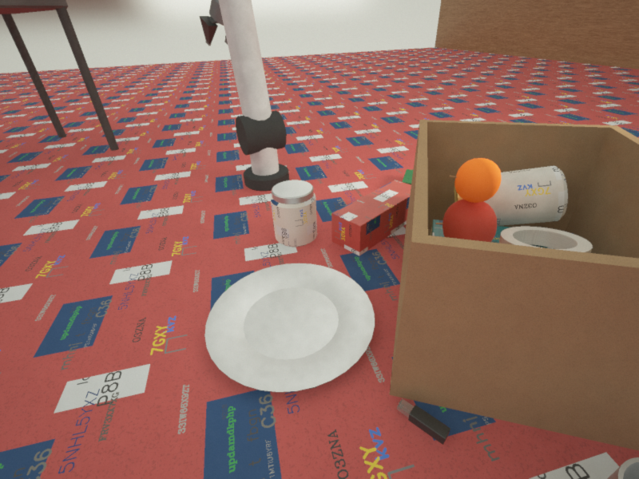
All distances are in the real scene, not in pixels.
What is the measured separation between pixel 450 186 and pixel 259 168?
0.481 m

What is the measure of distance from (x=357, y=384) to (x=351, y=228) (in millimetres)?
283

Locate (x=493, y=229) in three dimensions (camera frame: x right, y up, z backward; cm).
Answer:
(24.4, 1.4, -46.4)

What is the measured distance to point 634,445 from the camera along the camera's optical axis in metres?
0.332

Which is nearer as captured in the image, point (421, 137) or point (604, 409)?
point (604, 409)

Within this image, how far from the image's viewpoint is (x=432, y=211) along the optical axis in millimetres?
667

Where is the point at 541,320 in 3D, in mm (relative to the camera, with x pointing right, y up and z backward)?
(189, -69, -280)

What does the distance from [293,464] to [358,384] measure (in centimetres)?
11.4

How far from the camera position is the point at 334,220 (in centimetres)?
63.4

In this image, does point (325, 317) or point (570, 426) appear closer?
point (570, 426)

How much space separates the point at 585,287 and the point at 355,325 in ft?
0.912

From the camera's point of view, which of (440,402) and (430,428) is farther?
(440,402)

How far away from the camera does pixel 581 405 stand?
1.054 ft

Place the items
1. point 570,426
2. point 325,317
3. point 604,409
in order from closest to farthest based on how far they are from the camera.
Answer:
point 604,409
point 570,426
point 325,317

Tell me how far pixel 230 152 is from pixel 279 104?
30.38 inches

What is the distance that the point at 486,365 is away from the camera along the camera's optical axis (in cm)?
32.5

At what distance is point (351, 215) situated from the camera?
62.1 centimetres

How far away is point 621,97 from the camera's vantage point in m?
1.653

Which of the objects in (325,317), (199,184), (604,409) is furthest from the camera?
(199,184)

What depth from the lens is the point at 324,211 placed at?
773 mm

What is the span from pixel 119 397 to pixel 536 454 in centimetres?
46.9

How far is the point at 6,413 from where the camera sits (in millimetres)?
390

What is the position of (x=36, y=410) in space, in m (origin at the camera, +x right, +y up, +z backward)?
(-0.336, -0.203, -0.391)
